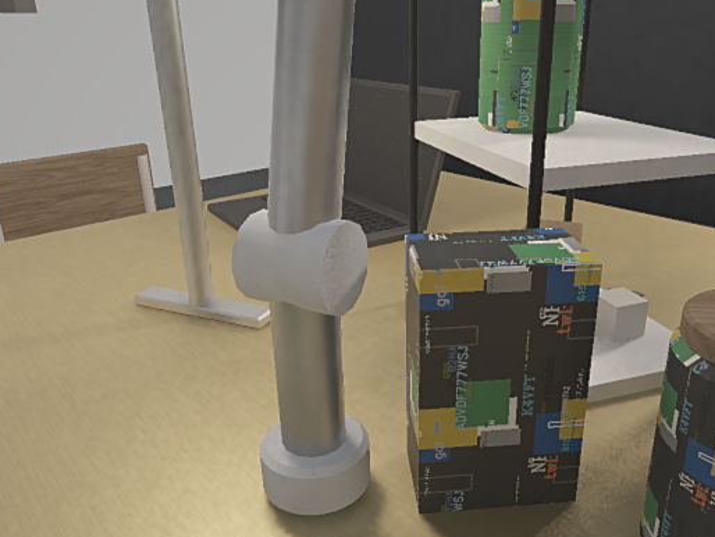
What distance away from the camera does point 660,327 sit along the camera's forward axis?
0.57 m

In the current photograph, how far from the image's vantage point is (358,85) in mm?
1045

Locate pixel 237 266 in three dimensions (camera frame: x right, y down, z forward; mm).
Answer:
(-66, -1, 351)

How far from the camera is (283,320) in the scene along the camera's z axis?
357 millimetres

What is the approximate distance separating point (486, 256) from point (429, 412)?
95mm

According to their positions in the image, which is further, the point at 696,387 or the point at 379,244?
the point at 379,244

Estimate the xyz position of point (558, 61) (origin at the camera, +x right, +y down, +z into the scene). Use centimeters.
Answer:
(16.2, -16.7, 50.2)

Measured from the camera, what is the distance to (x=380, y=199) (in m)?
0.97

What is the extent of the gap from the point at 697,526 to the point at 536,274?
145 millimetres

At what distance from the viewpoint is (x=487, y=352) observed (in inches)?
13.64

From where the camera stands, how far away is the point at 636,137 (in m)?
0.50

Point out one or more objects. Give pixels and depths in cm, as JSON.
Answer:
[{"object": "cube", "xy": [621, 315], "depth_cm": 53.8}, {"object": "box", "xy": [497, 366], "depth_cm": 35.0}]

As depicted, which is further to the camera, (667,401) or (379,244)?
(379,244)

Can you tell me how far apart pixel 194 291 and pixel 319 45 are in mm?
387

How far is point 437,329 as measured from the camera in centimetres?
34.0

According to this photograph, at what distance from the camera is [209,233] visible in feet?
3.05

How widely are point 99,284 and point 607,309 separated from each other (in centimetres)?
56.2
